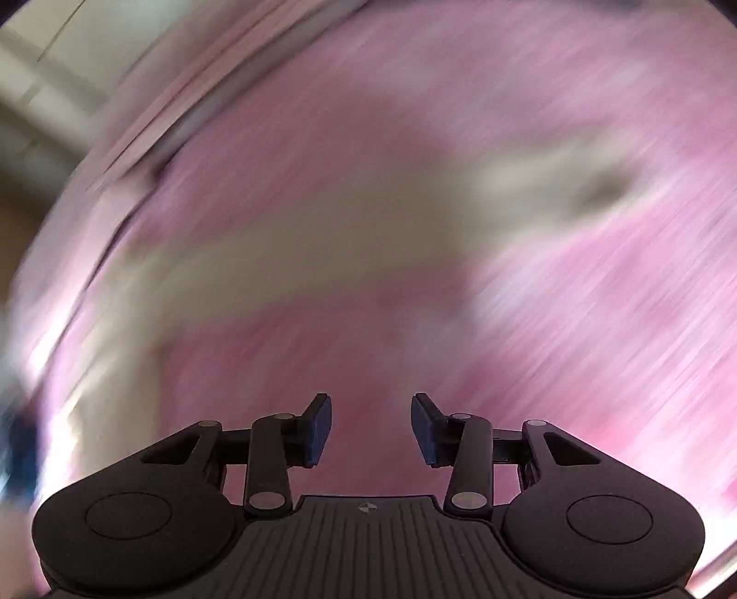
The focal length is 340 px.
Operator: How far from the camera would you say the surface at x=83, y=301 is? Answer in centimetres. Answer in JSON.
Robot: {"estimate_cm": 60.8}
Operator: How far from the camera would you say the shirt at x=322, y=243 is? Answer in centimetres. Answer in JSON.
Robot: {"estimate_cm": 28.3}
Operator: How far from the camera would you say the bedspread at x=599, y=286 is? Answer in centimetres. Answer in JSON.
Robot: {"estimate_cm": 16.4}
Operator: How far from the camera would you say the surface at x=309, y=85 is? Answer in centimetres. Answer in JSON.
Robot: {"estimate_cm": 39.8}
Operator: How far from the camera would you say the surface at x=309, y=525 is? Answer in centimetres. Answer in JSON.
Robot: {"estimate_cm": 5.1}
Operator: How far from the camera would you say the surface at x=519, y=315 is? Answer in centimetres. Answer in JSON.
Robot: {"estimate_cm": 18.6}
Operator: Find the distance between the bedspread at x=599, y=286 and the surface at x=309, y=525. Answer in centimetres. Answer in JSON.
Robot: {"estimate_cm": 19.4}
